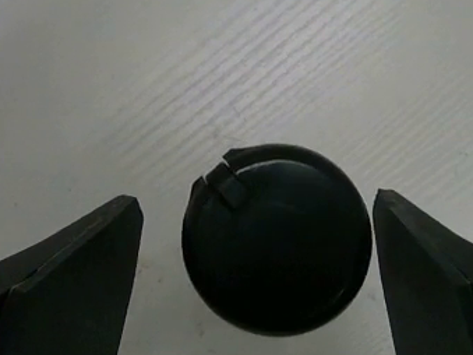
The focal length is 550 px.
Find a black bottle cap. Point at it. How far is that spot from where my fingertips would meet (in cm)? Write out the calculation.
Where the fingertips would meet: at (256, 206), depth ≈ 14.9 cm
Black bottle cap: at (276, 228), depth ≈ 11.5 cm
Ahead = object depth − fingertip depth = 11.5 − 14.9 = -3.4 cm
Right of the fingertips ≈ 0.5 cm
Down from the fingertips ≈ 0.0 cm
Total distance = √(ahead² + right² + down²) = √((-3.4)² + 0.5² + 0.0²) = 3.4 cm
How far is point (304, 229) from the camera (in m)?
0.115
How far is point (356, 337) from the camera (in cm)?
21.5
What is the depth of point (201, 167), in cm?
22.1
